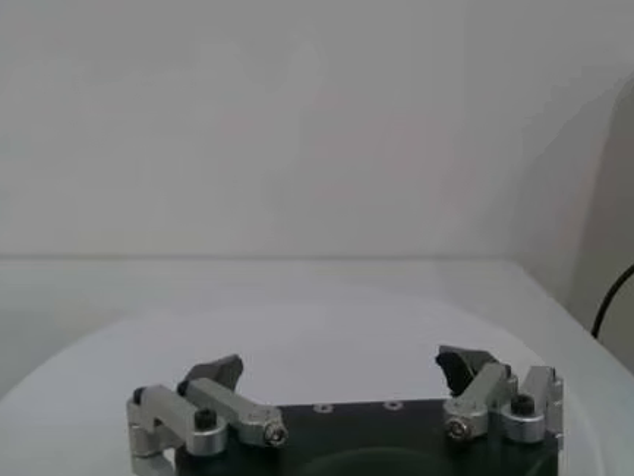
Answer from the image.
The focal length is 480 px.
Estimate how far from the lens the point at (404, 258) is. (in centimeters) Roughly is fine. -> It's 58 centimeters away.
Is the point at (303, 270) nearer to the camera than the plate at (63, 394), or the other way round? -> The plate at (63, 394), it seems.
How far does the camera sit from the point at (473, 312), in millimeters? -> Around 429 millimeters.
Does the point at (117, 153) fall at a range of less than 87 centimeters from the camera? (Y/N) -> Y
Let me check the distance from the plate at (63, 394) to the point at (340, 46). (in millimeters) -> Best guess: 411 millimeters.
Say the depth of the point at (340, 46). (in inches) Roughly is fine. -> Around 20 inches.
